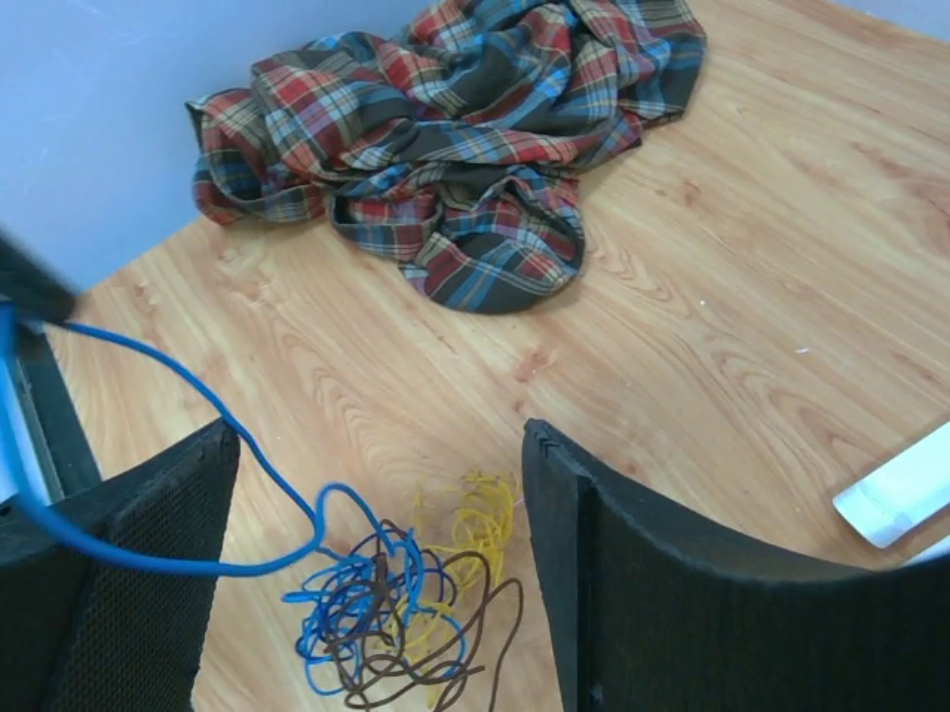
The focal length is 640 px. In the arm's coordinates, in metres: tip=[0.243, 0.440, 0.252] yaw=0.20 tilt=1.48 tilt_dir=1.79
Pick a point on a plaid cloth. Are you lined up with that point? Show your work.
Plaid cloth: at (419, 134)
Where the gripper would land, going straight down: (492, 637)
Offset right in the picture ≈ -0.019 m
Offset up in the picture ≈ 0.320 m
Picture right, in the arm's axes = (cos(yaw), sin(yaw)) = (cos(0.20), sin(0.20)) = (0.980, 0.199)
Picture up, in the arm's axes = (-sin(yaw), cos(yaw)) = (-0.199, 0.980)
Move = offset right × picture right + offset up × picture up = -0.019 × (0.980, 0.199) + 0.320 × (-0.199, 0.980) = (-0.082, 0.310) m
Target = tip + move = (0.243, 0.440) + (-0.082, 0.310) = (0.161, 0.750) m
Distance to move = √((-0.082)² + 0.310²) = 0.321 m
Lined up (within 0.02 m)? 0.321 ≥ 0.02, so no
